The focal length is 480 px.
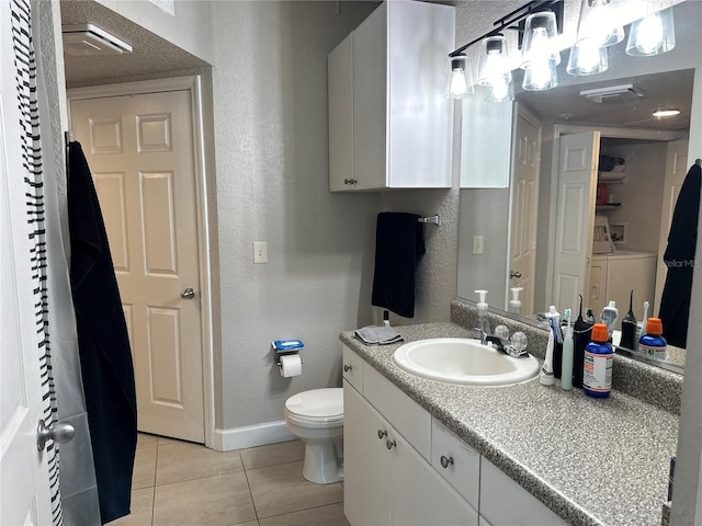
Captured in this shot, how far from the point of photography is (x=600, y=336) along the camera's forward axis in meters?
1.29

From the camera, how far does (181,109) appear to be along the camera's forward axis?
8.34 ft

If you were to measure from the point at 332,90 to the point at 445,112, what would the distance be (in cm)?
78

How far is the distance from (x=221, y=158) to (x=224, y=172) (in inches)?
2.9

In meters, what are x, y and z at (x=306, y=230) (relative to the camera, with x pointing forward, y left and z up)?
(2.72, 0.25, 0.18)

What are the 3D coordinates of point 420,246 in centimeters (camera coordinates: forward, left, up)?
(232, -33, 8)

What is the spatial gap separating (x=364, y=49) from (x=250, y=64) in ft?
2.30

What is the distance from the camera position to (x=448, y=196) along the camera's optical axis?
215 cm

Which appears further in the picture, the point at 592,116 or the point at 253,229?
the point at 253,229

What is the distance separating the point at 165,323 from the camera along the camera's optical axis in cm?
275

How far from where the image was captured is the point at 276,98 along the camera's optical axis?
2580 mm

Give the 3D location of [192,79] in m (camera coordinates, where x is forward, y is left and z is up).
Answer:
(2.48, 0.81, 0.94)

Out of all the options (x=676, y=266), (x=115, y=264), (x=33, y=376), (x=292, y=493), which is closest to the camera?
(x=33, y=376)

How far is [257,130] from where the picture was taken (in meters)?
2.55

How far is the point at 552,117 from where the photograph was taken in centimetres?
164

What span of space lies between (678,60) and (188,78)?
214 centimetres

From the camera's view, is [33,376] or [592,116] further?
[592,116]

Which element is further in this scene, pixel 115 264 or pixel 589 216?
pixel 115 264

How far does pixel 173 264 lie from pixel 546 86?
205 centimetres

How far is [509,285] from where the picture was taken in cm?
188

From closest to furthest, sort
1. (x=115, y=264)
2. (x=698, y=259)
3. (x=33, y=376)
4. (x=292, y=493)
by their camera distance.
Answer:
(x=698, y=259) < (x=33, y=376) < (x=292, y=493) < (x=115, y=264)

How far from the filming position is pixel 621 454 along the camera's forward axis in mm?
1000

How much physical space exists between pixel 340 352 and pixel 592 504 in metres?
2.12
